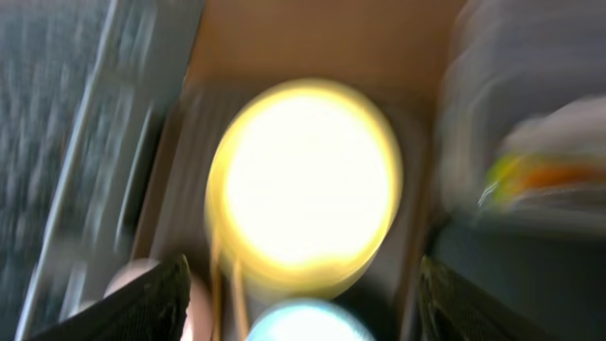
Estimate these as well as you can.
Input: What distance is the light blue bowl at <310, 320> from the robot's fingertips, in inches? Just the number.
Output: 6.3
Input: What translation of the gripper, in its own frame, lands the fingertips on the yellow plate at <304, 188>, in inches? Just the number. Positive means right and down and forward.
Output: (0.1, 2.7, 7.5)
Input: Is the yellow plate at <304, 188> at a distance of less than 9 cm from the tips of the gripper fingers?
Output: No.
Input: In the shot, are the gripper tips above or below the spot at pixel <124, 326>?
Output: Above.
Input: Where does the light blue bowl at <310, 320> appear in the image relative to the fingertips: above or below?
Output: Below.
